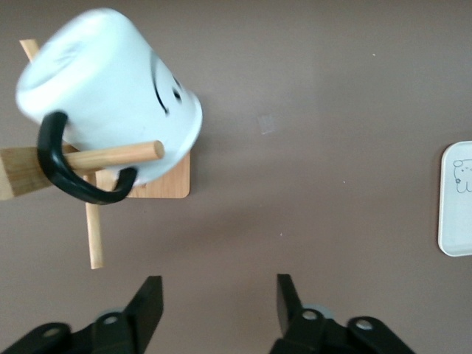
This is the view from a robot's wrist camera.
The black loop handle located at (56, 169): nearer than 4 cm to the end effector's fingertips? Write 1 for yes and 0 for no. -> 0
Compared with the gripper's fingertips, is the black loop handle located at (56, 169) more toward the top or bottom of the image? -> top
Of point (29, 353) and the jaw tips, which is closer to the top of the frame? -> the jaw tips
